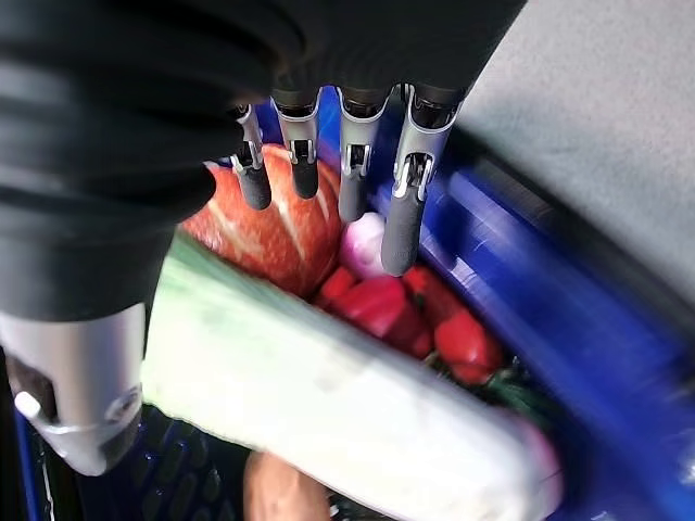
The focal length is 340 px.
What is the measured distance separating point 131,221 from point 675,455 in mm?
186

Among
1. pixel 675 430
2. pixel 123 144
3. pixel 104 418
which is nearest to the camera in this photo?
pixel 123 144

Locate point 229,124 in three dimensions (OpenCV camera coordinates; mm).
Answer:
(-18, -27, 61)

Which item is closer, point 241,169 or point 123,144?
point 123,144

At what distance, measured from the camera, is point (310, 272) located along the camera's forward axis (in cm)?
30.6

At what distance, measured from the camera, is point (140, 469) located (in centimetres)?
27.1

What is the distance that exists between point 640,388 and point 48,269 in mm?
185

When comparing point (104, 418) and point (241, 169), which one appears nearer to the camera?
point (104, 418)

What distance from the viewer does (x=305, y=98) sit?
4.67 inches

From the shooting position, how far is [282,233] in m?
0.290

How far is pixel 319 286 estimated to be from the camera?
32.0cm

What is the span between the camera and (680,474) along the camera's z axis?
0.122 meters

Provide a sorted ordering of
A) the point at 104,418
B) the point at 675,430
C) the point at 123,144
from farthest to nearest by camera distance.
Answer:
the point at 675,430 → the point at 104,418 → the point at 123,144

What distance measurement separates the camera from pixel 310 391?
0.169 meters

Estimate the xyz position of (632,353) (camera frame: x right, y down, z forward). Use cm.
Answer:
(11.7, 3.0, 13.4)

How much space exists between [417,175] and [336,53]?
65 mm

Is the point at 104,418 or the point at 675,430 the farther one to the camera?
the point at 675,430

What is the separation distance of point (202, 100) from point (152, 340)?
15.1 cm

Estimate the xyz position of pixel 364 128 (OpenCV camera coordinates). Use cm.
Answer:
(1.4, -6.1, 14.1)

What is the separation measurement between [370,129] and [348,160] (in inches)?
0.79

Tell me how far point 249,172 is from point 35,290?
0.114 metres

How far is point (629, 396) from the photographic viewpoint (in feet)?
0.441

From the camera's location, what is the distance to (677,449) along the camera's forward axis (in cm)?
12.3
